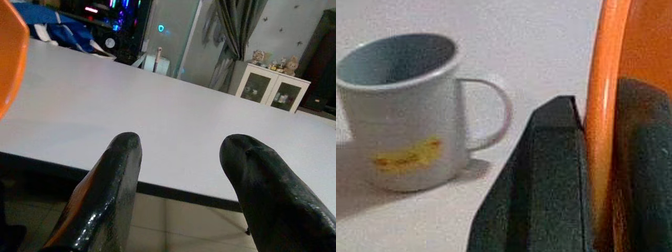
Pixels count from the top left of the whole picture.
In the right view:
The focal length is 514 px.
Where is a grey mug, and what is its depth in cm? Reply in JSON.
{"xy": [407, 108], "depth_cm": 28.7}
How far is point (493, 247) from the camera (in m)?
0.06
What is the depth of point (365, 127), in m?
0.29
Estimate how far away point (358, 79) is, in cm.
31.1
